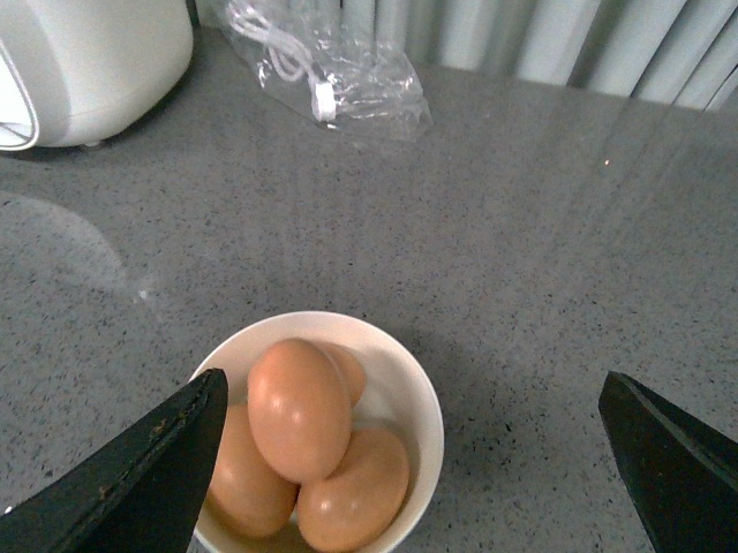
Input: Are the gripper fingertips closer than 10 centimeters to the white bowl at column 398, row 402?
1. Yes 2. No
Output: 2
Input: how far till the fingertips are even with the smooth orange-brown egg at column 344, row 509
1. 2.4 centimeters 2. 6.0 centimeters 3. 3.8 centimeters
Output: 3
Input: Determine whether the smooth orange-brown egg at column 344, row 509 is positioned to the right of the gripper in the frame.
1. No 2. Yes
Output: 1
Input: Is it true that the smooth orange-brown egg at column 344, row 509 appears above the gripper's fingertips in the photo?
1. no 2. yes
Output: 1
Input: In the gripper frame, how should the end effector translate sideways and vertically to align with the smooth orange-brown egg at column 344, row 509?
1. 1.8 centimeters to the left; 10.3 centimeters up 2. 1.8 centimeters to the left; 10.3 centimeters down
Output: 2
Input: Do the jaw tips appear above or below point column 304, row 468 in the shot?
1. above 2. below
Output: 1
